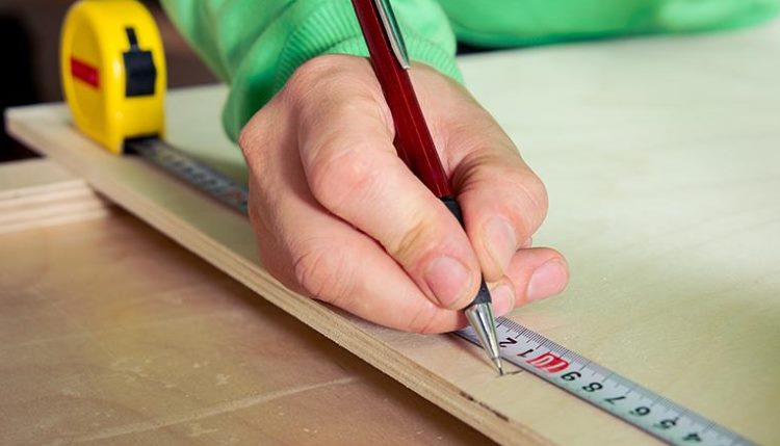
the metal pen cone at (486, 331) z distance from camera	547 millimeters
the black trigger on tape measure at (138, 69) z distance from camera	782 millimeters
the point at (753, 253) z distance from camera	626 millimeters
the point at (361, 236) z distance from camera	563 millimeters
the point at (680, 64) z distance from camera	901 millimeters
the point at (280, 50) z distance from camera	685 millimeters
